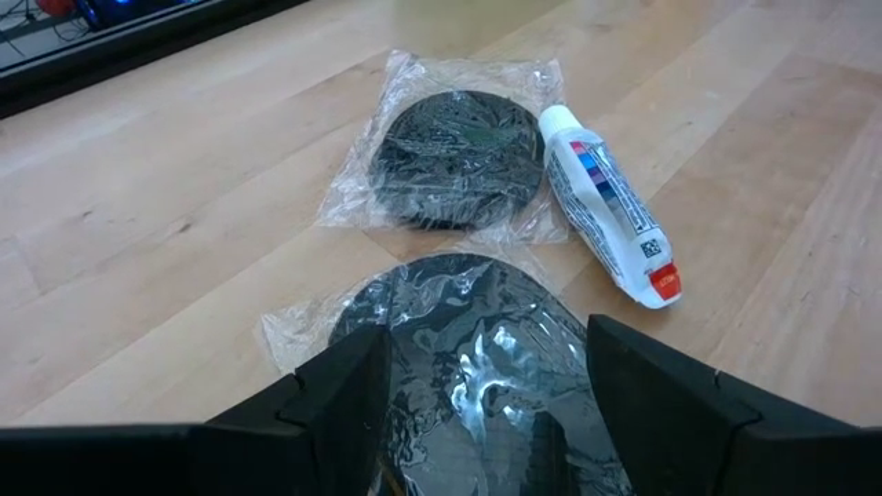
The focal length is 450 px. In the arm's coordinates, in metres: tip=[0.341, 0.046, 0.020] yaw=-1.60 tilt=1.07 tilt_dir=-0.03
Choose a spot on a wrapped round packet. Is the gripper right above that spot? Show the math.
Wrapped round packet: pixel (474, 360)
Where the gripper would land: (481, 368)
Offset right in the picture ≈ -0.002 m
Offset up in the picture ≈ 0.003 m
Picture right, in the arm's axes = (cos(yaw), sin(yaw)) = (cos(-1.60), sin(-1.60)) = (-0.029, -1.000)
Picture up, in the arm's axes = (-sin(yaw), cos(yaw)) = (1.000, -0.029)
Move = offset right * picture right + offset up * picture up = -0.002 * (-0.029, -1.000) + 0.003 * (1.000, -0.029) = (0.003, 0.002) m
New position = tip + move = (0.341, 0.046) + (0.003, 0.002) = (0.344, 0.048) m
Distance to move = sqrt(0.003^2 + 0.002^2) = 0.004 m
Lined up (within 0.02 m)? 0.004 < 0.02, so yes
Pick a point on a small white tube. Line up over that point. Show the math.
Small white tube: pixel (605, 207)
Where the gripper would land: (481, 368)
Offset right in the picture ≈ 0.042 m
Offset up in the picture ≈ 0.049 m
Picture right, in the arm's axes = (cos(yaw), sin(yaw)) = (cos(-1.60), sin(-1.60)) = (-0.029, -1.000)
Picture up, in the arm's axes = (-sin(yaw), cos(yaw)) = (1.000, -0.029)
Move = offset right * picture right + offset up * picture up = 0.042 * (-0.029, -1.000) + 0.049 * (1.000, -0.029) = (0.048, -0.043) m
New position = tip + move = (0.341, 0.046) + (0.048, -0.043) = (0.389, 0.003) m
Distance to move = sqrt(0.048^2 + (-0.043)^2) = 0.064 m
Lined up already (within 0.02 m)? 0.064 >= 0.02, so no
